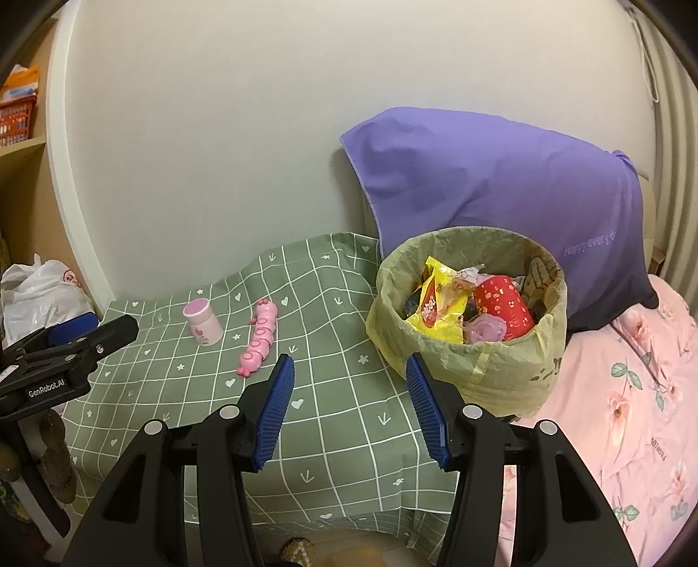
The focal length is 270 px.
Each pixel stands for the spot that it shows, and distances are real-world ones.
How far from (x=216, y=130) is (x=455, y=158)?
15.80 inches

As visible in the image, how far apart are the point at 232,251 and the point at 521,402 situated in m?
0.535

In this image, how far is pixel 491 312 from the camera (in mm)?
254

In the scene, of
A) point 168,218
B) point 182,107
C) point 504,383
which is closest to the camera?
point 504,383

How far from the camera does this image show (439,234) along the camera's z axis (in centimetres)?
35.4

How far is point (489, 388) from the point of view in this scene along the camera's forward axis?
0.651ft

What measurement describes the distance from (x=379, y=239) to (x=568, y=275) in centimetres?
47.1

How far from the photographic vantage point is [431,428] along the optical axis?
8.0 centimetres

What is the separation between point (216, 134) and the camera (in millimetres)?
360

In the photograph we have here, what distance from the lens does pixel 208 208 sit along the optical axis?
43.9cm

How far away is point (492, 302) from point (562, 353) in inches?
3.83

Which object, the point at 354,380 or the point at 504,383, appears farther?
the point at 354,380

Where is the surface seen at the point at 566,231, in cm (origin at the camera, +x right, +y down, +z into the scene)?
(48.5, -13.8, 43.2)

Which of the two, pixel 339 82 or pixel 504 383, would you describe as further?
pixel 339 82

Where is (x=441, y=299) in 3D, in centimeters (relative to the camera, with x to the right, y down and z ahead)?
(11.1, 0.6, 29.8)

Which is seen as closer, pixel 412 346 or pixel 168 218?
pixel 412 346

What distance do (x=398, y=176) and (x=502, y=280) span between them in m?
0.243

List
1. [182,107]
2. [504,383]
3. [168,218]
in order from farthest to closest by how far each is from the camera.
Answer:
[168,218]
[182,107]
[504,383]

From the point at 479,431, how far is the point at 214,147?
1.635 ft

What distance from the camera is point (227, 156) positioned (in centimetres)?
38.9

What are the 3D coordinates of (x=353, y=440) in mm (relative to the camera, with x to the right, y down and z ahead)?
(9, 154, 255)

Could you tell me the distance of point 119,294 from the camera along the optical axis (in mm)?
483

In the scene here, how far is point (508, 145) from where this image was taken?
378 mm
